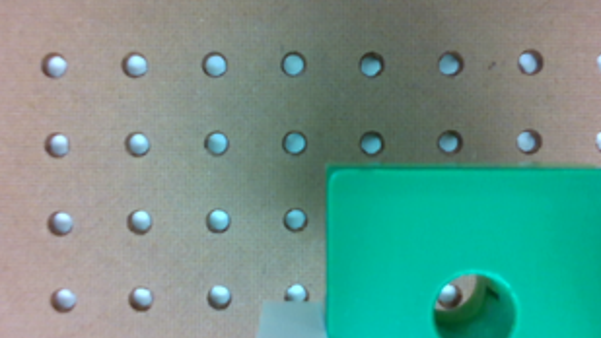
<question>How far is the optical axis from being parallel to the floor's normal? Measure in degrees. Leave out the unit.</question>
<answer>4</answer>
